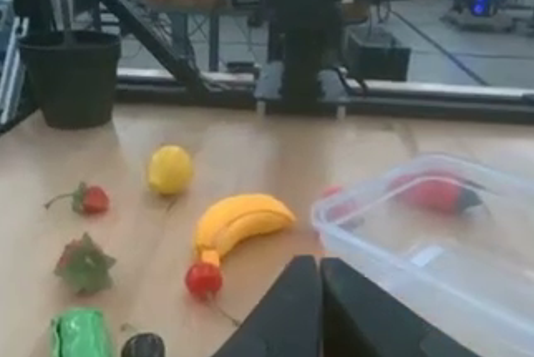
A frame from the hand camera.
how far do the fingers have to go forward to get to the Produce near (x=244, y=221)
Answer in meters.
about 0.292 m
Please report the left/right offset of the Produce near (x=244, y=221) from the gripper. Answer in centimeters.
left: 2.1 cm
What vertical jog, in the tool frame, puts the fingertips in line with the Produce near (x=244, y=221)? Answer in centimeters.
down: 10.7 cm
